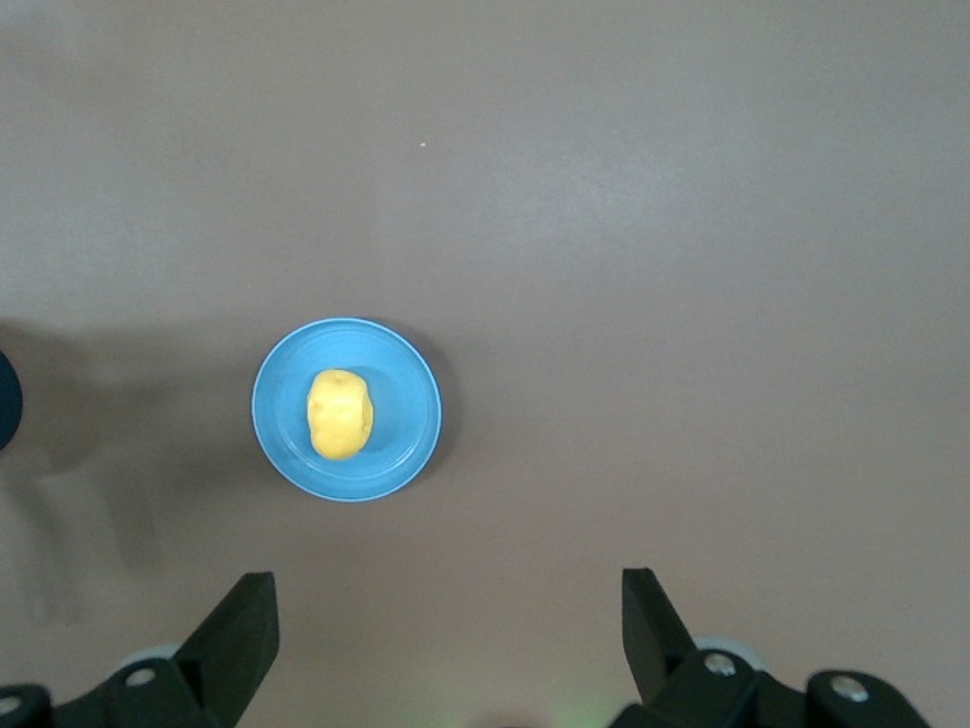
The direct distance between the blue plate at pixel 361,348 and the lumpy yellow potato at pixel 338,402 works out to 6.6 cm.
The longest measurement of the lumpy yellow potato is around 8.9 cm.
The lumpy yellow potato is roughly 6.3 cm across.
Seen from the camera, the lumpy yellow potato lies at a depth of 58.3 cm.
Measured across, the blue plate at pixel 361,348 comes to 19.8 cm.
